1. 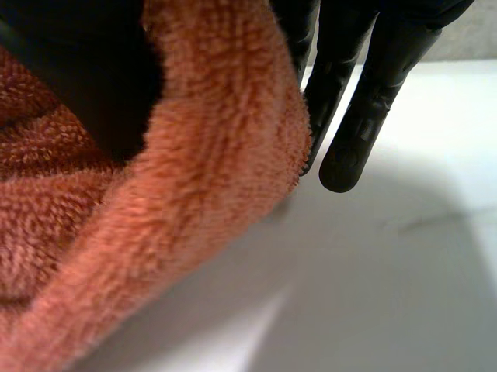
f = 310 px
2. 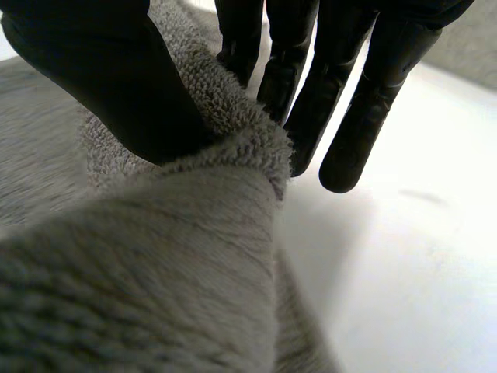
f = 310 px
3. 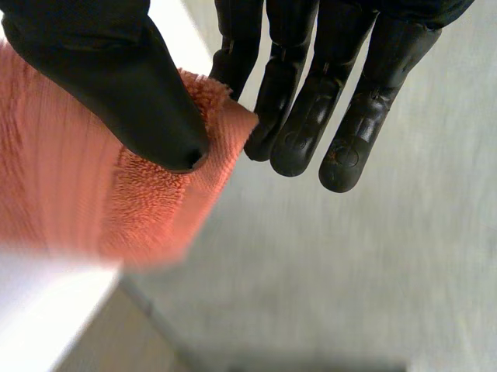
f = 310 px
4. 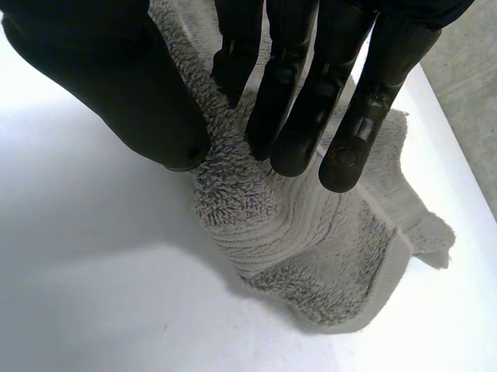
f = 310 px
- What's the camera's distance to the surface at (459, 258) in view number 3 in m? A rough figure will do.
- 0.76 m
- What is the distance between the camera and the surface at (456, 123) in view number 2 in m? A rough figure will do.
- 0.38 m
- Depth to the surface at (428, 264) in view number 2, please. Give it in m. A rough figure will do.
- 0.18 m
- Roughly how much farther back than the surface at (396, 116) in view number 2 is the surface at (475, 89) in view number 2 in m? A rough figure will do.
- 0.21 m
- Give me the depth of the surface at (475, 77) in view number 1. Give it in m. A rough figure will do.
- 0.35 m
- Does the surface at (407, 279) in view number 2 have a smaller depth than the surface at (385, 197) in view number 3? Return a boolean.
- True
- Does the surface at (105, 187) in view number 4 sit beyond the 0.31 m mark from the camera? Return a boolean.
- False
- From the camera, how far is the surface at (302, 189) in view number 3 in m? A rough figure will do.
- 0.75 m
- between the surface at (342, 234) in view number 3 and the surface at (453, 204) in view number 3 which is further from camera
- The surface at (342, 234) in view number 3
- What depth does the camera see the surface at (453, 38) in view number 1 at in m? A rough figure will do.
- 0.49 m
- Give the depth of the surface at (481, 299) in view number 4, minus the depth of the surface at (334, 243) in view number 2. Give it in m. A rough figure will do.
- 0.19 m
